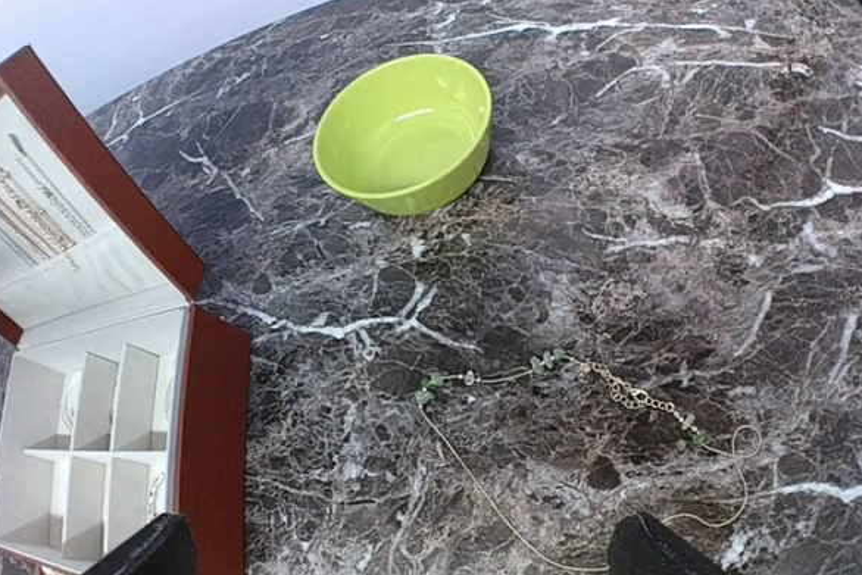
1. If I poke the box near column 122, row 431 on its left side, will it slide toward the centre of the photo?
yes
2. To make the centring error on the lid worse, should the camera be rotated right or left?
right
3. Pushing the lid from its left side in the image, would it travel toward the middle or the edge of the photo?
the middle
